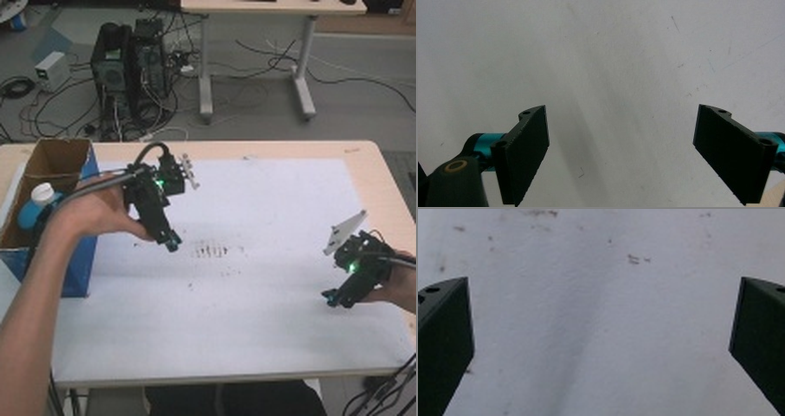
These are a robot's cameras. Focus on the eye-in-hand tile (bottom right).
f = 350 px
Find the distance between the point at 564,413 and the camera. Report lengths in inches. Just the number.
10.5

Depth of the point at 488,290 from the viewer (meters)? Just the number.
0.252

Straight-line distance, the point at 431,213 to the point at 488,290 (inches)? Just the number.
2.7

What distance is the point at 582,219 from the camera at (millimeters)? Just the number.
246

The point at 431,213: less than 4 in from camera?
no

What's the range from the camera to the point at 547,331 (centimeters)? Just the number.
25.7

